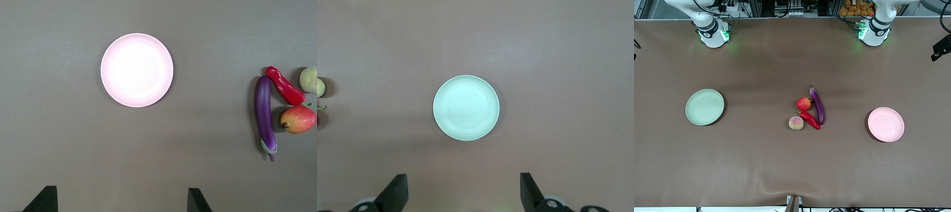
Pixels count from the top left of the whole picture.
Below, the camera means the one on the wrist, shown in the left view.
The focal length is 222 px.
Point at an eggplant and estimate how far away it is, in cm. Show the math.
Position in the image: (264, 115)
Endpoints: (261, 77), (268, 154)
Apparent size = √((268 − 261)² + (154 − 77)²) = 77 px
Physical size ≈ 22.5 cm
Distance = focal length × physical size / apparent size = 222 × 22.5 / 77 = 64.9 cm
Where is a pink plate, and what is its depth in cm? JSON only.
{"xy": [136, 70], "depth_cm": 62.3}
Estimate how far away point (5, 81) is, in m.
0.641
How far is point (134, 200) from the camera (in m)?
0.702
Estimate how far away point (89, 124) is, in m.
0.660
